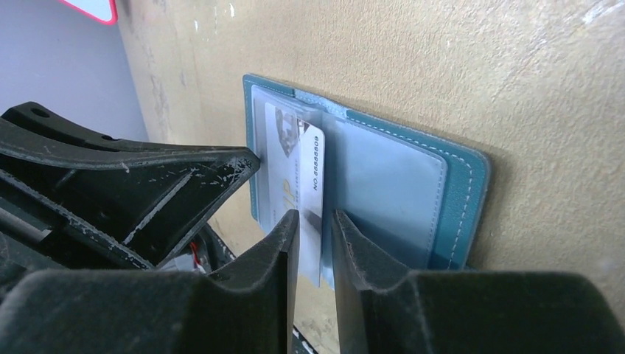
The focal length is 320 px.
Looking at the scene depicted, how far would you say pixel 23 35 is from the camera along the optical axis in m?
0.510

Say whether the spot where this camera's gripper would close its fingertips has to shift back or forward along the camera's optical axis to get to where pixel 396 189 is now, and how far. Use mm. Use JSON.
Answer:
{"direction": "back", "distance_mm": 32}

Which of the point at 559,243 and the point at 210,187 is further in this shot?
the point at 210,187

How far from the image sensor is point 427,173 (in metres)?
0.105

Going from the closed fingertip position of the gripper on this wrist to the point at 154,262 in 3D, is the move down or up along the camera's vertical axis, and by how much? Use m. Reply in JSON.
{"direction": "down", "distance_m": 0.028}

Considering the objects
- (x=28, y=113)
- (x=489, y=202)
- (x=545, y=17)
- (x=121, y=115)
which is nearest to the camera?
(x=545, y=17)

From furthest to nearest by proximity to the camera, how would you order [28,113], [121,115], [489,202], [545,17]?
[121,115] → [28,113] → [489,202] → [545,17]

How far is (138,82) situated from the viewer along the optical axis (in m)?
0.530

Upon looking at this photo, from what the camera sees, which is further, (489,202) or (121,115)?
(121,115)

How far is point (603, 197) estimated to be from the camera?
0.072m

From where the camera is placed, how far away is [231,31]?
200 mm

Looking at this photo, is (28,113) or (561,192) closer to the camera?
(561,192)

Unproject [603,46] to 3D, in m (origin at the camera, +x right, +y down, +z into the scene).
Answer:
(0.059, -0.028, 0.065)

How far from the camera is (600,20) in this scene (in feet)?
0.212

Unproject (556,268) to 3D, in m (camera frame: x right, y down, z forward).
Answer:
(0.064, 0.023, 0.085)

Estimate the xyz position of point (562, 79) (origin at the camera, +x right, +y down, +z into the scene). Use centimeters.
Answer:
(5.6, -2.3, 7.2)

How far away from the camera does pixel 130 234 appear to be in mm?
162

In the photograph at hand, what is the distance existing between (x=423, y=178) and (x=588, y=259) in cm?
4.7

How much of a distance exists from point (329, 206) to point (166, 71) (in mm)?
303

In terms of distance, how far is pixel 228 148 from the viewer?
17.9 cm

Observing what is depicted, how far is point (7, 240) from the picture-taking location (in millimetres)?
134

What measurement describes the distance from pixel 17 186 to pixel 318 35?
0.473ft

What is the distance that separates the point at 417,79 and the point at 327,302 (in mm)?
148

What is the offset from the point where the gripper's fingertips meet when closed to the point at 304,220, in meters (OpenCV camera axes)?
(-0.005, 0.004, 0.011)

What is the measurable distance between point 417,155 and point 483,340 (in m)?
0.082

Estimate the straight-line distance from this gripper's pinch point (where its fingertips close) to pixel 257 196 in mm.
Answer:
73

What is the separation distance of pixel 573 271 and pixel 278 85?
14.2cm
